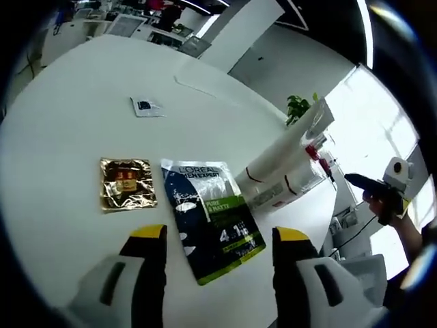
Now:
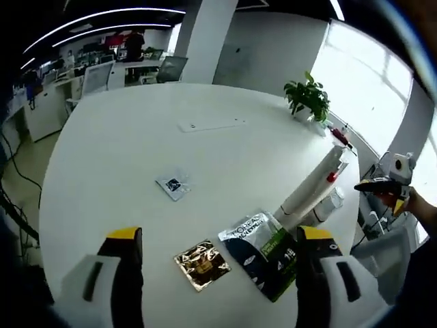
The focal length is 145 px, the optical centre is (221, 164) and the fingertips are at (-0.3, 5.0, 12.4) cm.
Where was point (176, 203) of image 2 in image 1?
[137, 119]
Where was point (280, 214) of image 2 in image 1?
[243, 177]
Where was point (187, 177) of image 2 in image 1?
[160, 107]
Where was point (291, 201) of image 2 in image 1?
[259, 162]
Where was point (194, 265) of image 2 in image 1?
[117, 176]
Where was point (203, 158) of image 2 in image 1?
[182, 103]
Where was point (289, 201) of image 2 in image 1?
[256, 163]
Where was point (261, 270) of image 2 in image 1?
[196, 228]
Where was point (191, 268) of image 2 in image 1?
[111, 180]
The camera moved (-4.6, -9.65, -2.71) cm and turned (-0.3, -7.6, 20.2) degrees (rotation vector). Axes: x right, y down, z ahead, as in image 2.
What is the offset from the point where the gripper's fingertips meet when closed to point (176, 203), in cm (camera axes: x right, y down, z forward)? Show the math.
In image 1: (137, 119)
Lens distortion: too large to triangulate
Estimated depth: about 23.9 cm
Right of the camera: about -7.9 cm
Down from the camera: about 7.0 cm
Offset = (right, down, depth) - fingertips = (-7.9, 7.0, 23.9) - (-0.3, 5.0, 12.4) = (-7.6, 2.0, 11.5) cm
Would closing now pinch that exact spot? no
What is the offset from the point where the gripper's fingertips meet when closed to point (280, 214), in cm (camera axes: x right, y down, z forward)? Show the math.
In image 1: (243, 177)
Lens distortion: too large to triangulate
Estimated depth: about 25.0 cm
Right of the camera: about 11.4 cm
Down from the camera: about 9.6 cm
Offset = (right, down, depth) - fingertips = (11.4, 9.6, 25.0) - (-0.3, 5.0, 12.4) = (11.7, 4.6, 12.6) cm
Would closing now pinch that exact spot? no
